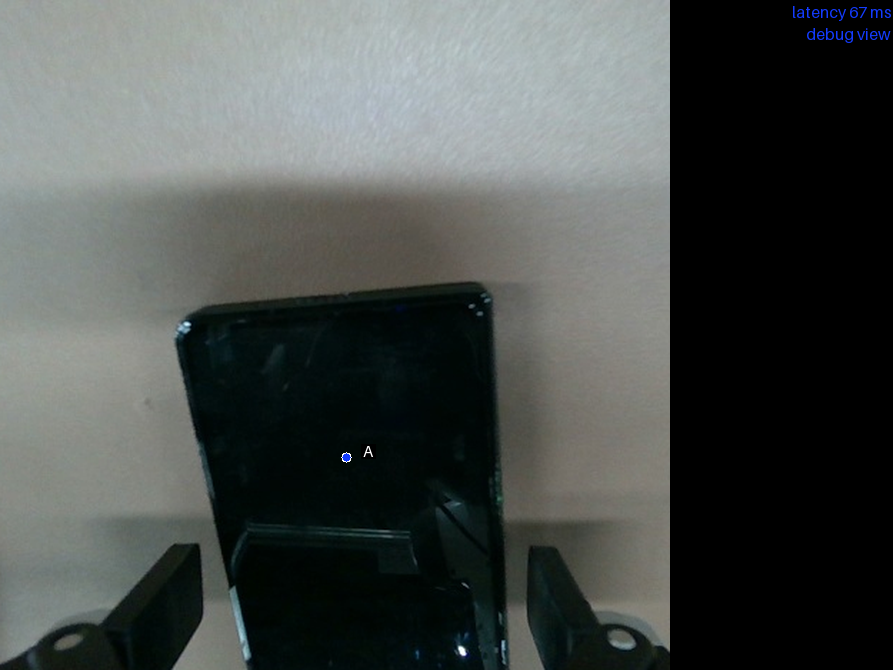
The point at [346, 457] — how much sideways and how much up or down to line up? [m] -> The end effector points straight at the point at [346, 457] after shifting 0.002 m to the left and 0.040 m up.
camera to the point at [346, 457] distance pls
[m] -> From where the picture was taken, the point at [346, 457] is about 0.129 m away.
